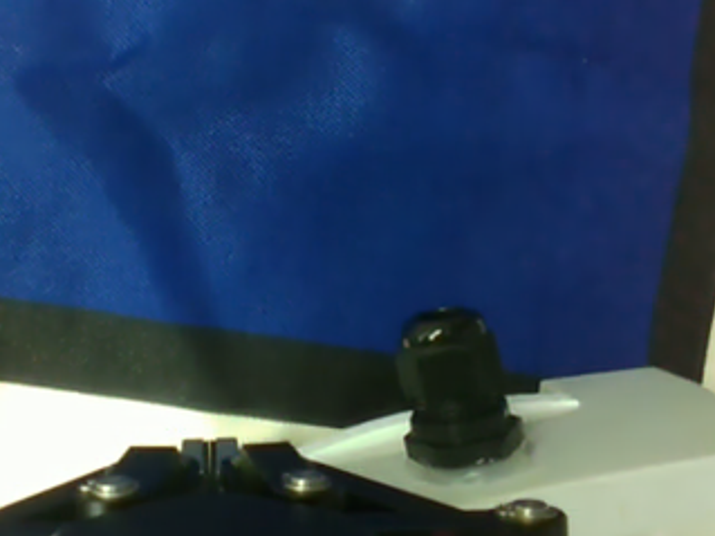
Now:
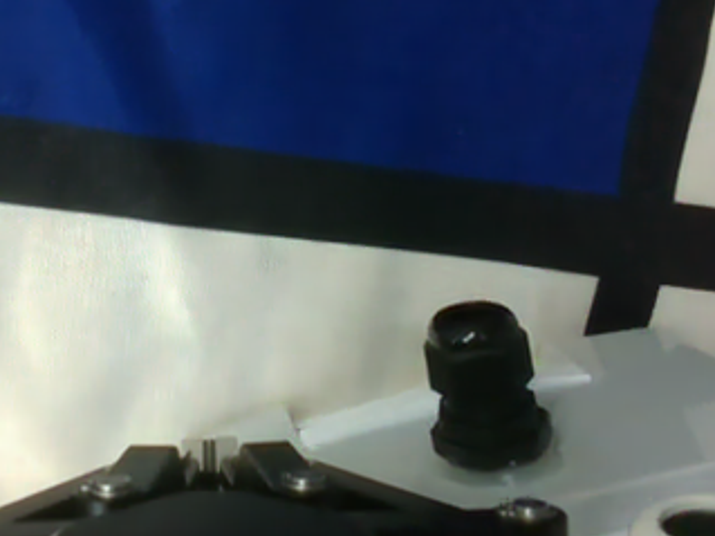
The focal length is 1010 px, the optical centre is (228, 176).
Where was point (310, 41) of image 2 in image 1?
[336, 237]
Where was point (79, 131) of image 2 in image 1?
[118, 319]
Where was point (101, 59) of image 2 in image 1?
[140, 253]
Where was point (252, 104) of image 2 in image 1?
[281, 295]
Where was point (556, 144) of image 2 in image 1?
[580, 337]
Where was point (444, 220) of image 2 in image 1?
hidden
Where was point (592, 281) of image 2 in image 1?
hidden
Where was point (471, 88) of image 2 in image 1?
[493, 282]
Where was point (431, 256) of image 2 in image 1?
hidden
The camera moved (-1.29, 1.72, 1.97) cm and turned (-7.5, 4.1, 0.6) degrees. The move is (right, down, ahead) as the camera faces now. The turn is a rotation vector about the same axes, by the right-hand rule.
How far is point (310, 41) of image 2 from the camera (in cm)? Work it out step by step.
Same point in image 1: (336, 237)
Lens distortion: small
With the camera's turn undone = (336, 237) rotated by (7.5, -4.1, -0.6) degrees = (263, 104)
Parallax in y = 104 - 41 = 63 px
Pixels from centre = 104 - 176 = -72 px
Depth = (focal length * move down - pixels from centre * move ahead) / parallax = (1010 * 1.72 - (-72) * 1.97) / 63 = (1737.2 - (-141.84)) / 63 = 1879.04 / 63 = 29.8 cm
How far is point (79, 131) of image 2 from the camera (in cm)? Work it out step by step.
Same point in image 1: (118, 319)
Lens distortion: small
With the camera's turn undone = (118, 319) rotated by (7.5, -4.1, -0.6) degrees = (46, 188)
Parallax in y = 188 - 131 = 57 px
Pixels from centre = 188 - 176 = 12 px
Depth = (focal length * move down - pixels from centre * move ahead) / parallax = (1010 * 1.72 - 12 * 1.97) / 57 = (1737.2 - 23.64) / 57 = 1713.56 / 57 = 30.1 cm
